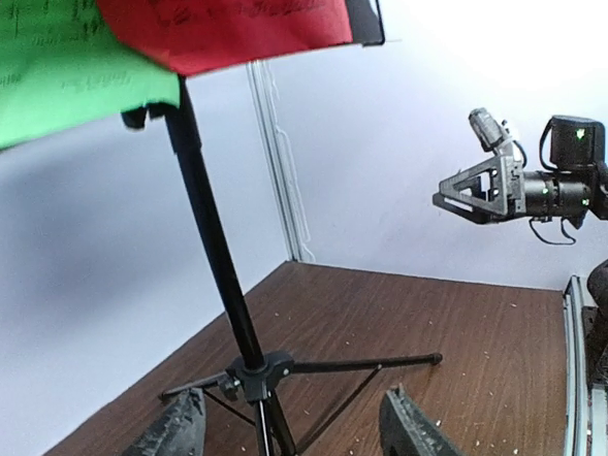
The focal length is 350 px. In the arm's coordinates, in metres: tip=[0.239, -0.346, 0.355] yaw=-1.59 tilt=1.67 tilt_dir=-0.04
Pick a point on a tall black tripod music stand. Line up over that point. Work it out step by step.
Tall black tripod music stand: at (254, 372)
Spot straight below the gripper: below the image
Gap right in the image ~ -0.067 m
Gap up in the image ~ 0.171 m
Image right, in the arm's axes = (cos(yaw), sin(yaw)) = (cos(-1.59), sin(-1.59)) = (-0.019, -1.000)
Image up, in the arm's axes = (-sin(yaw), cos(yaw)) = (1.000, -0.019)
Move = gap right * image right + gap up * image up = -0.067 * (-0.019, -1.000) + 0.171 * (1.000, -0.019) = (0.172, 0.064) m
Target = tip + move = (0.239, -0.346) + (0.172, 0.064) = (0.411, -0.282) m
Distance to move = sqrt(0.172**2 + 0.064**2) = 0.184 m
Already lined up (within 0.02 m)? 0.184 >= 0.02, so no
